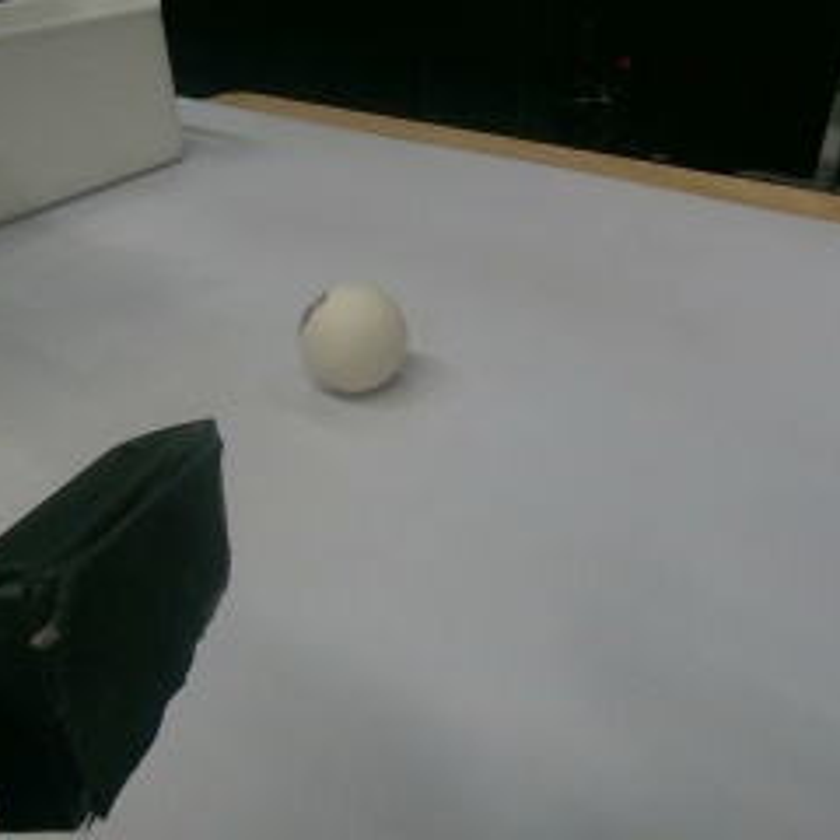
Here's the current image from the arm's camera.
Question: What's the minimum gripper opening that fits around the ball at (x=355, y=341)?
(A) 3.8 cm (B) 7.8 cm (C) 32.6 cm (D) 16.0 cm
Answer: A

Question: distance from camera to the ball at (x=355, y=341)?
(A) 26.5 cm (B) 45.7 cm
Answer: A

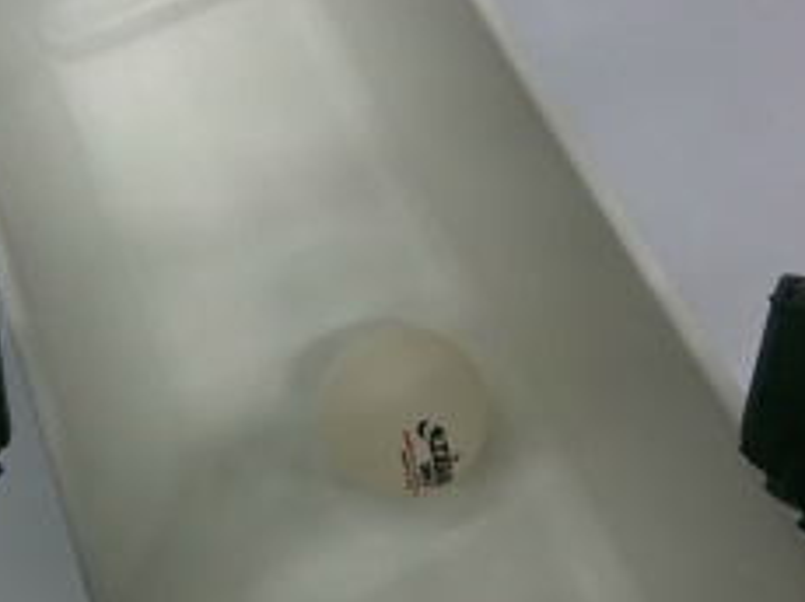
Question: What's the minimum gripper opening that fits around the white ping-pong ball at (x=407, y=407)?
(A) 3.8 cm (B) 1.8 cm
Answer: A

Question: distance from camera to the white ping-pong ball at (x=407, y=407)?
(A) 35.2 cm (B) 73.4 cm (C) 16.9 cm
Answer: C

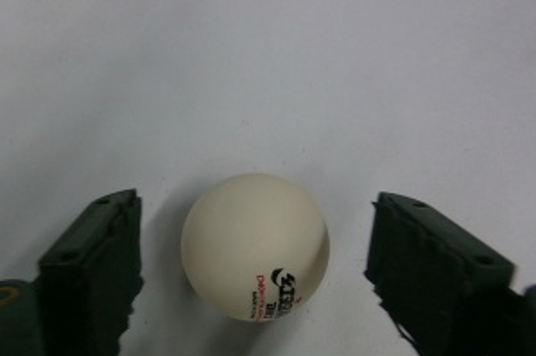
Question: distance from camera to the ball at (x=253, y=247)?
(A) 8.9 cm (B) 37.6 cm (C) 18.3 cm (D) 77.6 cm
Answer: A

